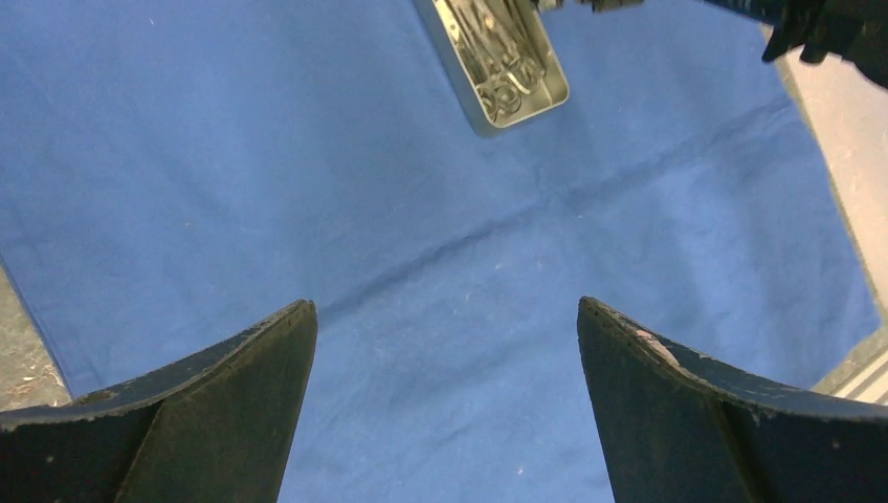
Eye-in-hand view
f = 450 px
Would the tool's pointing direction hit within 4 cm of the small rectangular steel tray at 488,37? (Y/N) N
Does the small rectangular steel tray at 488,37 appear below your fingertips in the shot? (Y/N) N.
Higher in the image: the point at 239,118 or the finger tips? The point at 239,118 is higher in the image.
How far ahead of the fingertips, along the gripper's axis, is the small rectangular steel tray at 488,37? Something like 316 mm.
